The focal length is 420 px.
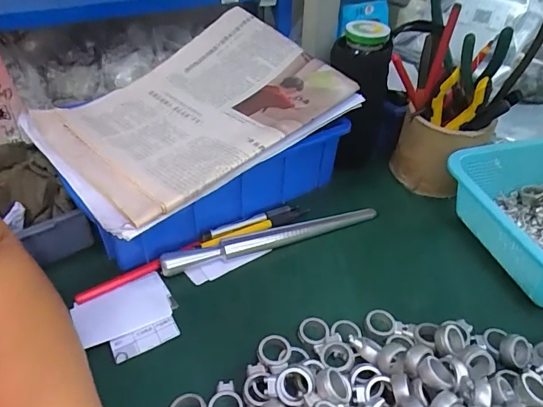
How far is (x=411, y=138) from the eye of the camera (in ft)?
1.616

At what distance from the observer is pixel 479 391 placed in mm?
298

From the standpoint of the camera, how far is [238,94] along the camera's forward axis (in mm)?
475

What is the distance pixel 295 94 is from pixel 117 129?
0.189 meters

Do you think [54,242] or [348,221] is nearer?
[54,242]

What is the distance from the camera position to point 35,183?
0.429 metres

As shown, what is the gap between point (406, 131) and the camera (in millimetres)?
497

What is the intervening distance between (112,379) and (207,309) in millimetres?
93

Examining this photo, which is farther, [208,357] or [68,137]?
[68,137]

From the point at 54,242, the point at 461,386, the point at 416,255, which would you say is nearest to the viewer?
the point at 461,386

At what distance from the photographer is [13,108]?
4.753ft

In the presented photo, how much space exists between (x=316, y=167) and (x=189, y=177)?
6.83 inches

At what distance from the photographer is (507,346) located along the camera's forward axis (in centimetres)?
34.5

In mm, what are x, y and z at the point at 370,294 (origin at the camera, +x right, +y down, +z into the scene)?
(96, 89, 408)

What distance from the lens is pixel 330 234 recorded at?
45.7 centimetres

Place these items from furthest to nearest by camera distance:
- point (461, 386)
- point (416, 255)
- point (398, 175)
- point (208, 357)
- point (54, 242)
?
point (398, 175) > point (416, 255) > point (54, 242) > point (208, 357) > point (461, 386)

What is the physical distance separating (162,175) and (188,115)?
0.344ft

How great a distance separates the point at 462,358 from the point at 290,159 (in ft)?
0.778

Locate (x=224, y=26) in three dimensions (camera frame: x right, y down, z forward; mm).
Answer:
(-60, -224, 532)

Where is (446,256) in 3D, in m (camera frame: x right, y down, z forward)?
(0.188, 0.057, 0.450)

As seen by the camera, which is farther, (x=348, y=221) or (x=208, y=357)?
(x=348, y=221)

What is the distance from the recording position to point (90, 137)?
16.19 inches

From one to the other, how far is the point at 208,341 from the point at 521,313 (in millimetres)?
290
